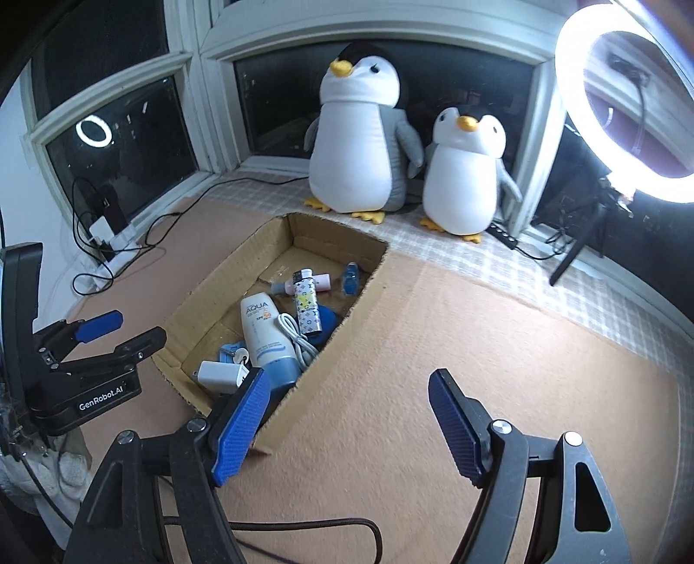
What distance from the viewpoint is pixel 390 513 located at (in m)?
0.185

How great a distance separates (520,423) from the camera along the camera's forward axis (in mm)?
225

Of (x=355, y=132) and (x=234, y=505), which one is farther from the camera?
(x=355, y=132)

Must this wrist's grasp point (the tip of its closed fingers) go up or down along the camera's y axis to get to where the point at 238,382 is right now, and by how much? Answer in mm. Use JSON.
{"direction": "down", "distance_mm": 38}

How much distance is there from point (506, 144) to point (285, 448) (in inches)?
21.40

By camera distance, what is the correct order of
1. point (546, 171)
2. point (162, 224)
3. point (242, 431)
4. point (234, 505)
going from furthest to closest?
point (162, 224) → point (546, 171) → point (234, 505) → point (242, 431)

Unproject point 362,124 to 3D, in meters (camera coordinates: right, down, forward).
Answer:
(0.020, -0.258, 0.329)

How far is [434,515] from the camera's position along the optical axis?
0.588ft

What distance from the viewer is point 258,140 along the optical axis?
59.2 cm

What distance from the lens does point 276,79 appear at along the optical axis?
0.427 metres

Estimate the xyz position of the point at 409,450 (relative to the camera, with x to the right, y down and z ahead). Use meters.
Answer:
(0.058, 0.143, 0.223)

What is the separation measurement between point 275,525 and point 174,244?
0.490 m

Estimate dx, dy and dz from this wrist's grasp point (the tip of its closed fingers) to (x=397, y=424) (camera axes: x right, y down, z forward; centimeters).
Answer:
(4.6, 8.4, 11.0)

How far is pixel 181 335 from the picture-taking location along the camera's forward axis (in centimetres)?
26.8

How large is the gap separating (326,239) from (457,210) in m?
0.200

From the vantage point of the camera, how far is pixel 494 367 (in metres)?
0.269

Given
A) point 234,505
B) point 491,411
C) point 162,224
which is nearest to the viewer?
point 234,505

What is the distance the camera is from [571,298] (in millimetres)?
325

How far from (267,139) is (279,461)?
691 millimetres

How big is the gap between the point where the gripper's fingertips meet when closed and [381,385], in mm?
150

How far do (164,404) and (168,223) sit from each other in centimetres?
42.3

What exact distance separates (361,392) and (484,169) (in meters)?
0.335

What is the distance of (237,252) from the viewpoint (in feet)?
1.020

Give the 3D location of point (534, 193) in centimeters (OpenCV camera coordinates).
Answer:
(31.0, -18.0, 34.1)

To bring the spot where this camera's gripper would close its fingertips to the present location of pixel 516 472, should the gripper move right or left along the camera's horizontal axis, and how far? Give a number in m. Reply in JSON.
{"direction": "right", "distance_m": 0.043}

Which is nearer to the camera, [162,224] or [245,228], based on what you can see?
[245,228]

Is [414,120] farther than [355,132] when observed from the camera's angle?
Yes
